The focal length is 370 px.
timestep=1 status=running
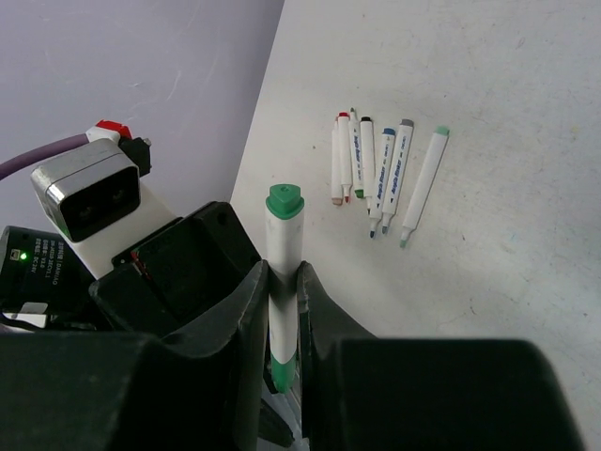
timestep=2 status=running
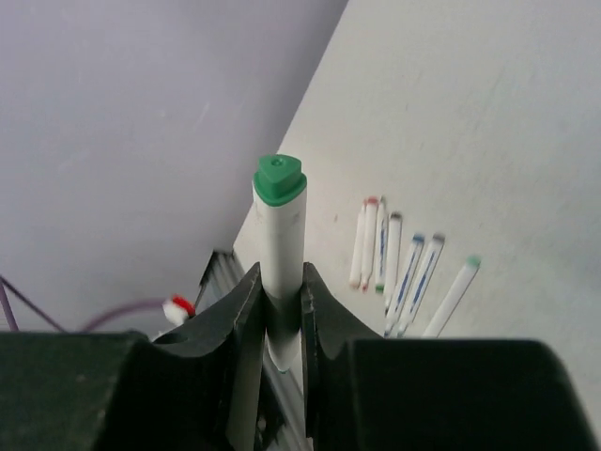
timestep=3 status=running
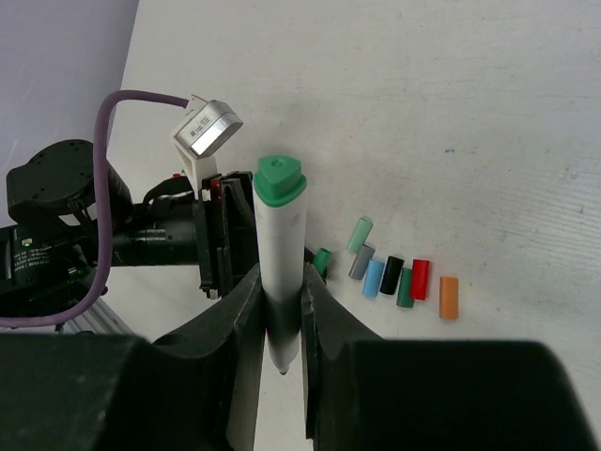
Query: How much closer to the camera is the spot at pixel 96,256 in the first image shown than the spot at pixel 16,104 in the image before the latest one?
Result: 35.1 centimetres
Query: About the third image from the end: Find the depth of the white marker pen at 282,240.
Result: 13.0 centimetres
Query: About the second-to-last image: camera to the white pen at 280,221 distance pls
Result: 9.1 centimetres
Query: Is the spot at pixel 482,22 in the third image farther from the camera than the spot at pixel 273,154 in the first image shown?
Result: no
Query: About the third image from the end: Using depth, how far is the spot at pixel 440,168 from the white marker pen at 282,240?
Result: 23.9 centimetres
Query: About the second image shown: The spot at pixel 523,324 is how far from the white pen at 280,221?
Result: 27.8 centimetres
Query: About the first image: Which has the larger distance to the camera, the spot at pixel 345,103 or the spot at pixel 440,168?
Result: the spot at pixel 345,103
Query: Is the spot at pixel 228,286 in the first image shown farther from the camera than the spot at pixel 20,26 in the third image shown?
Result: no
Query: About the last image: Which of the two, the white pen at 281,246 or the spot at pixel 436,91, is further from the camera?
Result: the spot at pixel 436,91
